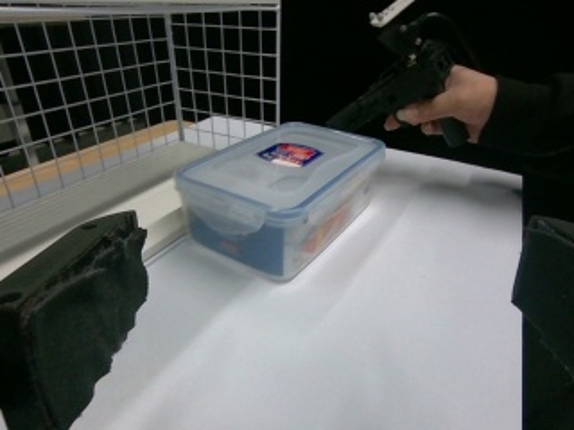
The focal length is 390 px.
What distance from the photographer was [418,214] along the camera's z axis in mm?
411

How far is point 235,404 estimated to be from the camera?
8.52 inches

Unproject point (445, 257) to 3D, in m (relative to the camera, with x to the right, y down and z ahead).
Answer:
(0.141, 0.038, 0.344)

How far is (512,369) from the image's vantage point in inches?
9.36

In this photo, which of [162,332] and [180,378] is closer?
[180,378]

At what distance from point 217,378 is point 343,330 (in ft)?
0.292

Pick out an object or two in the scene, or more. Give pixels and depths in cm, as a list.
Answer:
- box (280, 180): 31.8 cm

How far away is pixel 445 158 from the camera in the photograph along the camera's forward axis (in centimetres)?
58.8

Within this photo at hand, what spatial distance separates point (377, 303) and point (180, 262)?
16.5 centimetres

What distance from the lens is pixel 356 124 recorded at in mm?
429

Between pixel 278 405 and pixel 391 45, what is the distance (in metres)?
0.341

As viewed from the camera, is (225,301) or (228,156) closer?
(225,301)

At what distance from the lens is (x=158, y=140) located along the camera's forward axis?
592 mm

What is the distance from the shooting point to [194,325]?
26.8cm

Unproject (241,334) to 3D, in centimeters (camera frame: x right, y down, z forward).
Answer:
(-3.1, 8.0, 26.1)

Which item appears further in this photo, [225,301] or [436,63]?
[436,63]

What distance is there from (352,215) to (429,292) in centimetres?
11.2

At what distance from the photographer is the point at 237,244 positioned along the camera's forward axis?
1.046ft
